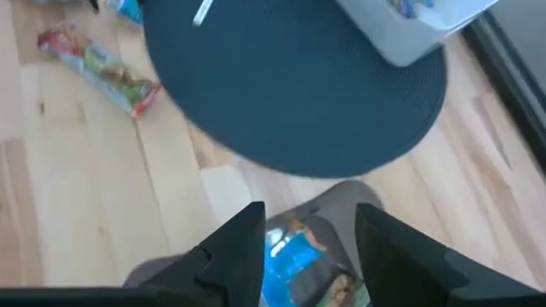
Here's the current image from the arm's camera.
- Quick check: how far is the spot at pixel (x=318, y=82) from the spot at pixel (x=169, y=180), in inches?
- Looks like 7.8in.
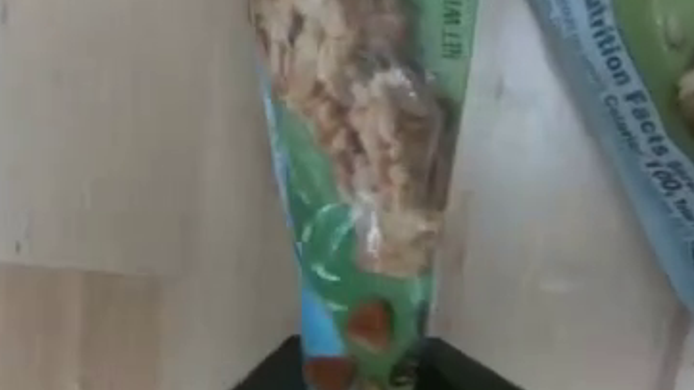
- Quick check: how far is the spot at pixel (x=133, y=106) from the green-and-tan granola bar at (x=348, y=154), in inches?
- Looks like 1.6in.
